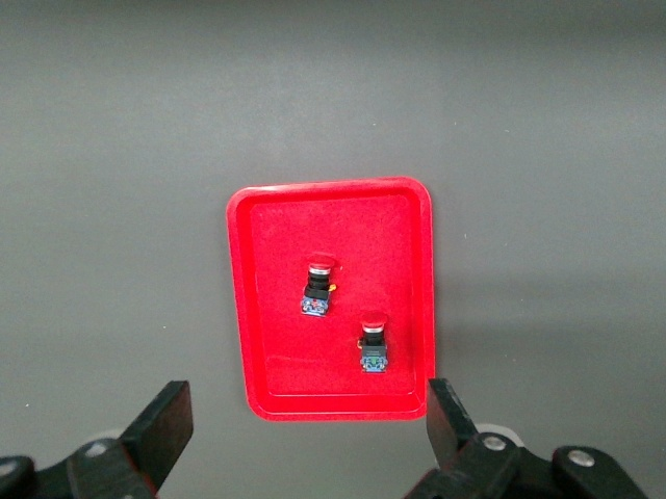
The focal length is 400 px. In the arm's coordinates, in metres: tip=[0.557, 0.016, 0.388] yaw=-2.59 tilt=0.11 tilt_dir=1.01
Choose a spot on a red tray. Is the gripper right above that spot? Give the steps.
Red tray: pixel (370, 224)
Spot straight below the gripper: (357, 260)
Error right in the picture ~ 0.018 m
Error up in the picture ~ 0.049 m
Picture right, in the arm's axes = (cos(yaw), sin(yaw)) = (cos(-2.59), sin(-2.59)) = (-0.852, -0.524)
Picture up, in the arm's axes = (-sin(yaw), cos(yaw)) = (0.524, -0.852)
Move = error right * picture right + error up * picture up = 0.018 * (-0.852, -0.524) + 0.049 * (0.524, -0.852) = (0.010, -0.051) m
New position = tip + move = (0.557, 0.016) + (0.010, -0.051) = (0.567, -0.035) m
Distance to move = sqrt(0.010**2 + (-0.051)**2) = 0.052 m
Lined up (within 0.02 m)? 0.052 >= 0.02, so no
